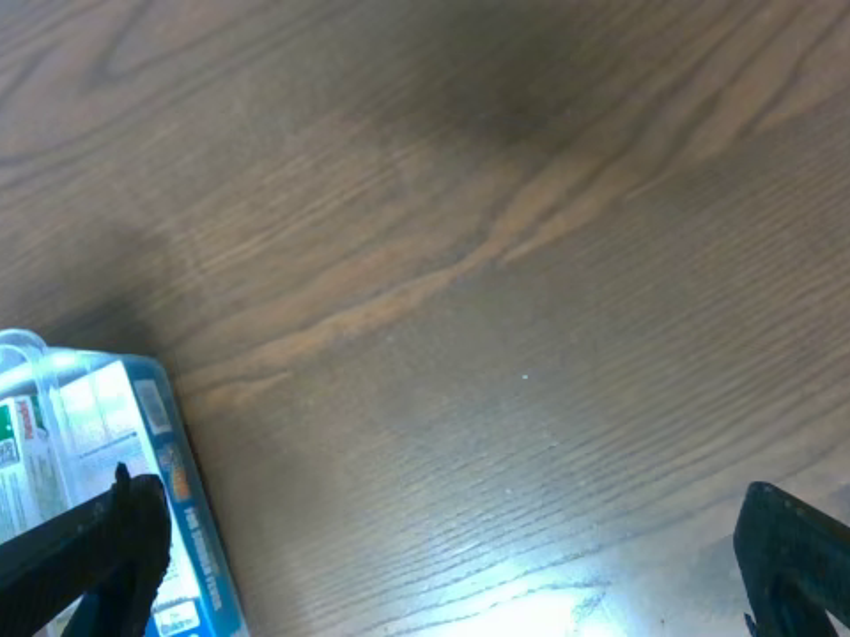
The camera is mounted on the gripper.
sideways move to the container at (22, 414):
9 in left
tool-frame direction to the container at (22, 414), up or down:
down
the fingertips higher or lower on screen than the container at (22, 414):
lower
